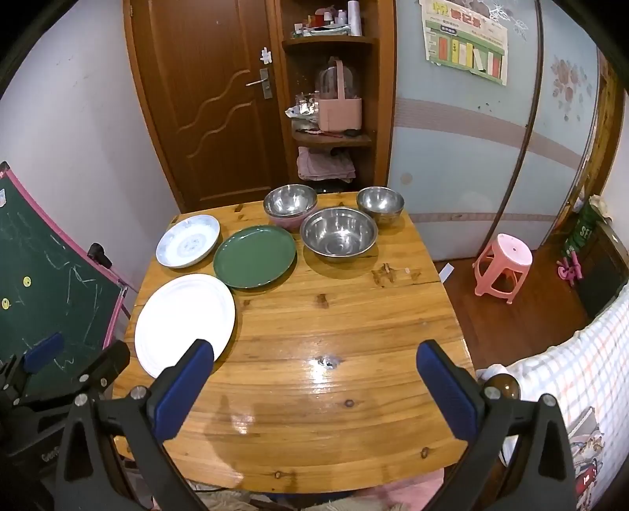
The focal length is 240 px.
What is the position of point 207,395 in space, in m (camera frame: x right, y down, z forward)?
(-0.168, 0.195, 0.314)

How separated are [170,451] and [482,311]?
4.685 feet

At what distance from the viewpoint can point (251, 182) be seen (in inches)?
59.86

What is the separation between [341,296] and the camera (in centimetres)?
42.3

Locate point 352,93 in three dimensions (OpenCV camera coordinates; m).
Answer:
(0.145, -0.695, 0.749)

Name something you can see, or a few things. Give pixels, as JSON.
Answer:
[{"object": "wall poster", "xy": [466, 51]}]

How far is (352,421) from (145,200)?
1.512m

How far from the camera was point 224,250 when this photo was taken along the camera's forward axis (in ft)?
1.637

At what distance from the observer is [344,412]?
0.967ft

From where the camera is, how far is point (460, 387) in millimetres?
69

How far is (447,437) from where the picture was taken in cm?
24.8

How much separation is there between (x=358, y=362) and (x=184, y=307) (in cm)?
34.0

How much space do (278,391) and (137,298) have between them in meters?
0.398

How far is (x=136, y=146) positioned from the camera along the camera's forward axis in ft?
3.212

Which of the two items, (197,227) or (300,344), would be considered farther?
(197,227)

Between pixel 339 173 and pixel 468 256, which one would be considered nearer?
pixel 339 173

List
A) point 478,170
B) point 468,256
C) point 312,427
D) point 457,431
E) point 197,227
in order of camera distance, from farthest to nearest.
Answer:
point 468,256
point 478,170
point 197,227
point 312,427
point 457,431

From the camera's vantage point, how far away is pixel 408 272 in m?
0.447
